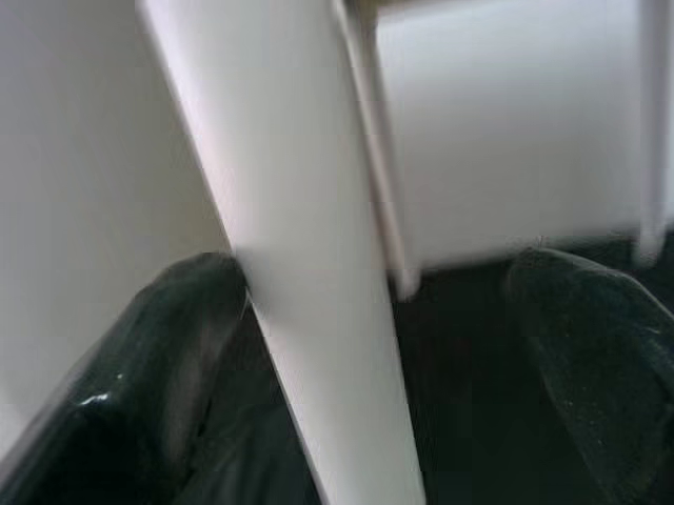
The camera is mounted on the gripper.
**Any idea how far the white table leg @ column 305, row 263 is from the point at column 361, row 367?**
3.1 cm.

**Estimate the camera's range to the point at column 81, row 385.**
5.6 cm.

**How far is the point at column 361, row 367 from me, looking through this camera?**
10.7 cm.

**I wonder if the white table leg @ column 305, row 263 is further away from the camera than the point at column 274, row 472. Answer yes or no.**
No.

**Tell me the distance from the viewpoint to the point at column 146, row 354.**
6.0 cm.

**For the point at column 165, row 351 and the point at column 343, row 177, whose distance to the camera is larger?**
The point at column 343, row 177.

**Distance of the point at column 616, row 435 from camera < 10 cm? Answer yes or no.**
Yes.

